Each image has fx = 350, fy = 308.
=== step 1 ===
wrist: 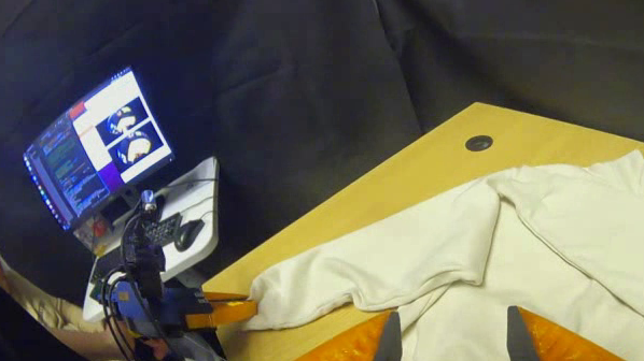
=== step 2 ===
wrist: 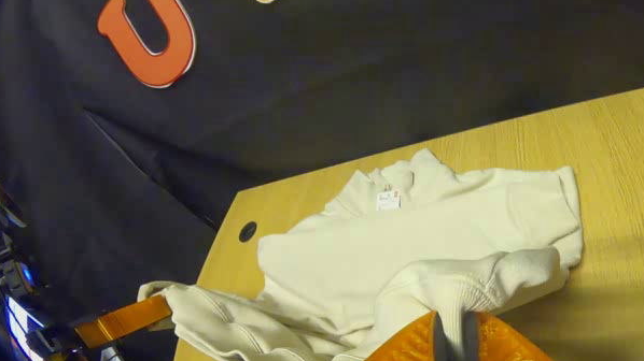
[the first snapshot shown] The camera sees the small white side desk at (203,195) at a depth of 38 in.
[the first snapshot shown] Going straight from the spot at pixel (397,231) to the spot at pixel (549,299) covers 10 in.
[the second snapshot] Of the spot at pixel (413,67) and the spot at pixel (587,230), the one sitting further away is the spot at pixel (413,67).
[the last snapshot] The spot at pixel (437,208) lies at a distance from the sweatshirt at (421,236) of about 2 in.
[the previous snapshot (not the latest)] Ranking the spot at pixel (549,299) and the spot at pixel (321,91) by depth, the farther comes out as the spot at pixel (321,91).
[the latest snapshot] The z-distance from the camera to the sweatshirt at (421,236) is 17 in.
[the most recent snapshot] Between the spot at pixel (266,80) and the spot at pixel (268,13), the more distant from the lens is the spot at pixel (266,80).
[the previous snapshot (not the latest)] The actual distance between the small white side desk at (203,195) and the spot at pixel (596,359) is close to 39 in.
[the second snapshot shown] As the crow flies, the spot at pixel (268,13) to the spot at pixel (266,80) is 5 in.
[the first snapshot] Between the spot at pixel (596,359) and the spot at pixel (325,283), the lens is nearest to the spot at pixel (596,359).
